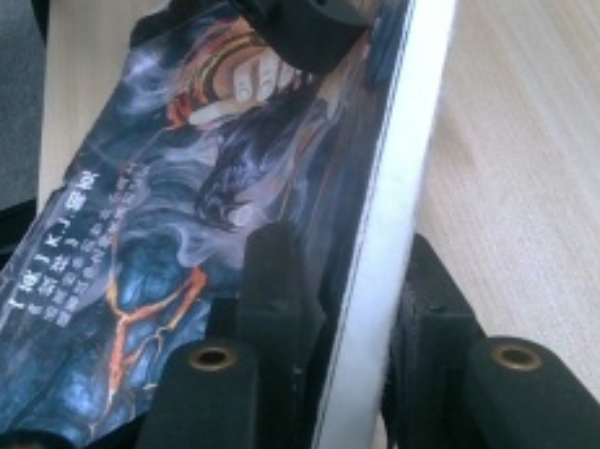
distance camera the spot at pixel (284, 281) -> That's 8.4 cm.
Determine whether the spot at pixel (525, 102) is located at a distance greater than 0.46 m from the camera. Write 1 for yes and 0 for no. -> 0
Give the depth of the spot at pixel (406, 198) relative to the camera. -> Somewhere near 7.9 cm.
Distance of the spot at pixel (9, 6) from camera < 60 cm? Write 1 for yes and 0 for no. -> 0
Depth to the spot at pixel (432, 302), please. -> It's 7.7 cm away.
